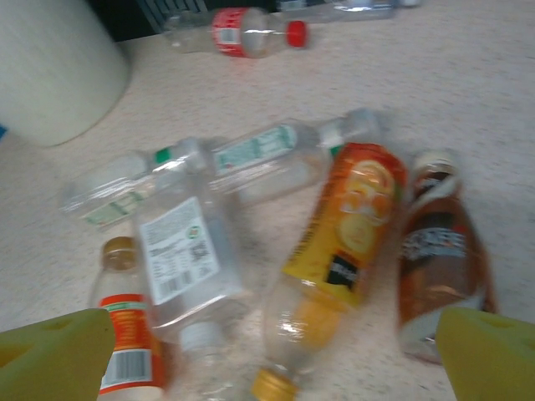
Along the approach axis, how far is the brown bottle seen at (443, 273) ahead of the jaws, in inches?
4 inches
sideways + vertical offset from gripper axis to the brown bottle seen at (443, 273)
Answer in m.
right 0.11 meters / down 0.05 meters
